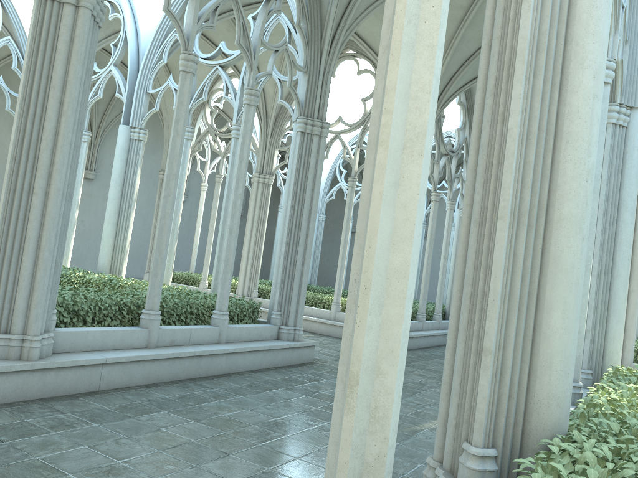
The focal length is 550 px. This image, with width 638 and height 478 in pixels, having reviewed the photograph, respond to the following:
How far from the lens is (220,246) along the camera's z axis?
10206mm

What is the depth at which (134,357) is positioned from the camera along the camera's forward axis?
6137 mm

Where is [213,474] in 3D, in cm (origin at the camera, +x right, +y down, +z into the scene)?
(-76, 170, 398)

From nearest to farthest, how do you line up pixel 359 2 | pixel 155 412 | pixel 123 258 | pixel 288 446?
pixel 288 446 < pixel 155 412 < pixel 359 2 < pixel 123 258

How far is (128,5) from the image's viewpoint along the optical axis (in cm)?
1247

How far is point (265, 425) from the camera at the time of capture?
17.6ft

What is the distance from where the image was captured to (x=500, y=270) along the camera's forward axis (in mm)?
2742

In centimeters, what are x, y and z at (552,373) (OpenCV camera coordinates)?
(117, 67, 277)

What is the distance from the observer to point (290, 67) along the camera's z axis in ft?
29.3

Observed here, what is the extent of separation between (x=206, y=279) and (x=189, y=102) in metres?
10.1

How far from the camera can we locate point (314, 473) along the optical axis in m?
4.27

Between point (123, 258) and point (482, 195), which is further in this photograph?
point (123, 258)

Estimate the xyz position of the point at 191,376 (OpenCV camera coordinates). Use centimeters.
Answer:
(-161, 173, 698)

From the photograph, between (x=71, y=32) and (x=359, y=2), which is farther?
(x=359, y=2)

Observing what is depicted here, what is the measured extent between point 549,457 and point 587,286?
3347 mm

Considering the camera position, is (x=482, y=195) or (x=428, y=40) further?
(x=482, y=195)

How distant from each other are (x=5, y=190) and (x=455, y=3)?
9.73 meters

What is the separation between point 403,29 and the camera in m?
1.58

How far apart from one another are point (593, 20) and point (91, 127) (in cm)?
1978

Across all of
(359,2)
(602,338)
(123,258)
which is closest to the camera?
(602,338)

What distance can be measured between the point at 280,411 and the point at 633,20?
632cm

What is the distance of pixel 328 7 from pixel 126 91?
5113 mm

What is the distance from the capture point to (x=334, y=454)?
1.59 m
